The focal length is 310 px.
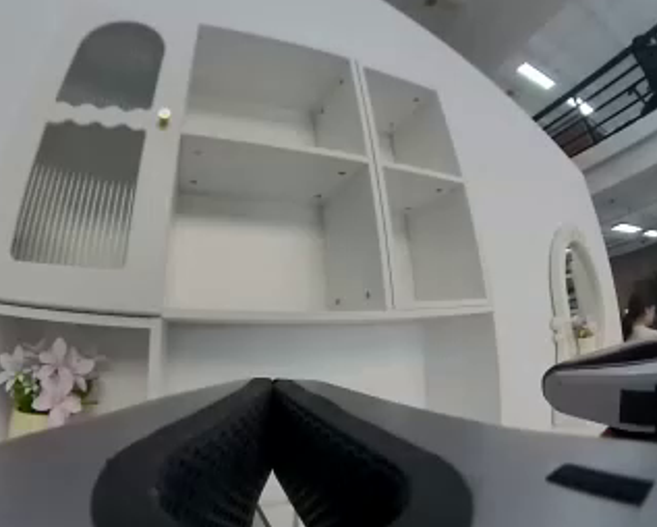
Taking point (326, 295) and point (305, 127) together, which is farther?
point (305, 127)

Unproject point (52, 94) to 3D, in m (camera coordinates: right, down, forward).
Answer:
(-0.471, -0.290, 0.364)

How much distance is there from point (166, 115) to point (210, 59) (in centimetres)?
32.6

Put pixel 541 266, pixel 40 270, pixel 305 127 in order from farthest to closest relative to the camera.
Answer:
pixel 541 266
pixel 305 127
pixel 40 270

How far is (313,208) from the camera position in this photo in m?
0.835

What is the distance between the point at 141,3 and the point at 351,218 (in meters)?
1.026

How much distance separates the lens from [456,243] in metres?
0.786

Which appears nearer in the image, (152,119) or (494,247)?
(152,119)

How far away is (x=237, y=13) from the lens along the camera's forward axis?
0.881 m

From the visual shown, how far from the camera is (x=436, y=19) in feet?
13.824

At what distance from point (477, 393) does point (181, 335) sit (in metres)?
0.689

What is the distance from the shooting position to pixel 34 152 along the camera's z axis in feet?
1.119

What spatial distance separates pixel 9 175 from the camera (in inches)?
12.48

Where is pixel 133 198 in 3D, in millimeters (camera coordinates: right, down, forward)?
(-292, -95, 406)

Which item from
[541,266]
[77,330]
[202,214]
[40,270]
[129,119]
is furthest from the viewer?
[541,266]

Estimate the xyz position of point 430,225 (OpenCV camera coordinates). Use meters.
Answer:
(0.285, -0.103, 0.872)

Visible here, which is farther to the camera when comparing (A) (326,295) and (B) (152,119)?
(A) (326,295)

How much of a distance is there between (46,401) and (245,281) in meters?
0.469

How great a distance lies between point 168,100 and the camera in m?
0.457

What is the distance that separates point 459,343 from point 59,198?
2.937 feet

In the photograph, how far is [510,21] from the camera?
372.9cm

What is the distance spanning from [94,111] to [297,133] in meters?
0.576

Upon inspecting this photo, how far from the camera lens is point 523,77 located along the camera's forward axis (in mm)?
4630
